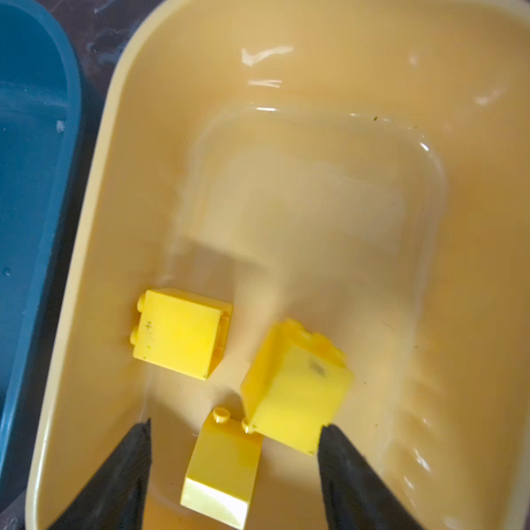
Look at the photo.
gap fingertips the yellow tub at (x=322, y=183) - 13 cm.
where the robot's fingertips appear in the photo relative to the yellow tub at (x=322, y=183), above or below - Below.
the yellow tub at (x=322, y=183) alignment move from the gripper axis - Right: 5 cm; up: 5 cm.
